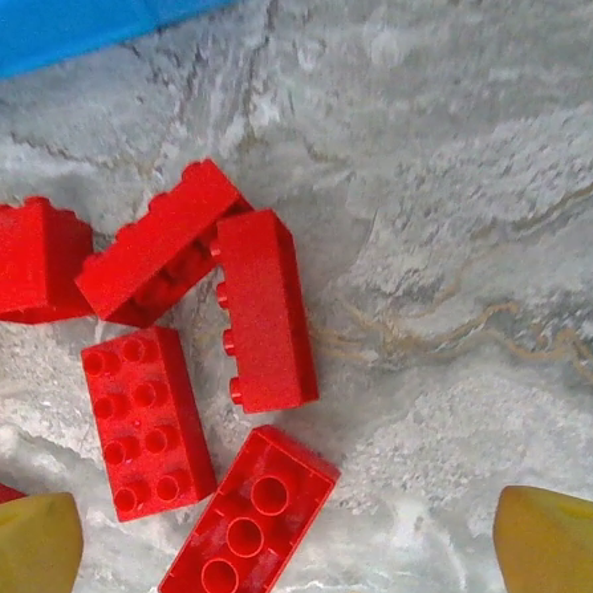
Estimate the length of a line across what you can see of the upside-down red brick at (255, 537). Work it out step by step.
True size ≈ 3.1 cm
Edges: (206, 508), (290, 559)
Size in the image = √((290 - 206)² + (559 - 508)²) = 98 px
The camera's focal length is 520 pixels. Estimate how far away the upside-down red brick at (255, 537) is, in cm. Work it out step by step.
Depth = focal length · true size / size in the image = 520 · 3.1 / 98 = 16.4 cm
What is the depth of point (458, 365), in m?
0.178
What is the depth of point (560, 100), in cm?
17.9
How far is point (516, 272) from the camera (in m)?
0.177
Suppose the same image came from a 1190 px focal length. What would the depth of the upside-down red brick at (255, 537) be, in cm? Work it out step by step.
Depth = focal length · true size / size in the image = 1190 · 3.1 / 98 = 37.6 cm
